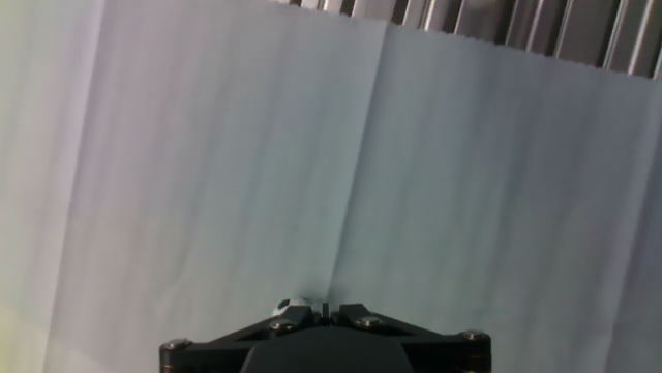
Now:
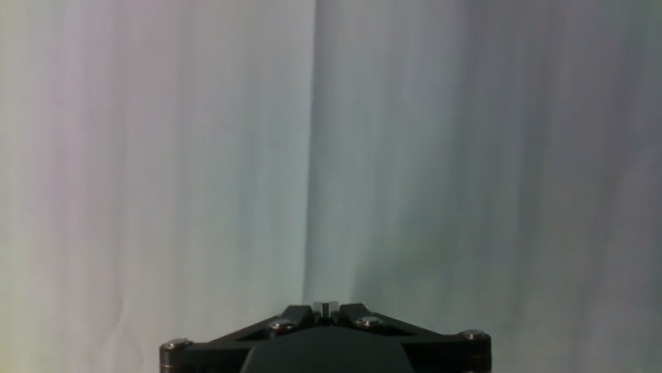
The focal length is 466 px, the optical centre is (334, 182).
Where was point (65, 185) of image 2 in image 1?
[160, 158]
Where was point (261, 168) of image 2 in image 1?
[315, 167]
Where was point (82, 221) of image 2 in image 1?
[167, 187]
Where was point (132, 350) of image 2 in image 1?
[185, 295]
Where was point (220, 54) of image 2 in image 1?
[302, 83]
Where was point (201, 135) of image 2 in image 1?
[275, 137]
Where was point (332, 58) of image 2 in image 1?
[380, 99]
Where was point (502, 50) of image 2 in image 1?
[493, 114]
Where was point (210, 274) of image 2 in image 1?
[261, 241]
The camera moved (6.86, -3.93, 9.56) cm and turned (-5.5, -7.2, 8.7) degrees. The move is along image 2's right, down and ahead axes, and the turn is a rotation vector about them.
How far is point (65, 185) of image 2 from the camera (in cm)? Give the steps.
Match in image 1: (160, 158)
Lens distortion: small
With the camera's turn undone = (160, 158) rotated by (5.5, 7.2, -8.7) degrees = (218, 136)
Shift in x = 218 − 65 = 153 px
Pixels from centre = 218 − 334 = -116 px
Depth = (focal length × move right − pixels from centre × move ahead) / shift = (466 × 6.86 − (-116) × 9.56) / 153 = (3196.76 − (-1108.96)) / 153 = 4305.72 / 153 = 28.1 cm
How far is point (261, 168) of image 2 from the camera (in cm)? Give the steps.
Match in image 1: (315, 167)
Lens distortion: small
With the camera's turn undone = (315, 167) rotated by (5.5, 7.2, -8.7) degrees = (368, 121)
Shift in x = 368 − 261 = 107 px
Pixels from centre = 368 − 334 = 34 px
Depth = (focal length × move right − pixels from centre × move ahead) / shift = (466 × 6.86 − 34 × 9.56) / 107 = (3196.76 − 325.04) / 107 = 2871.72 / 107 = 26.8 cm
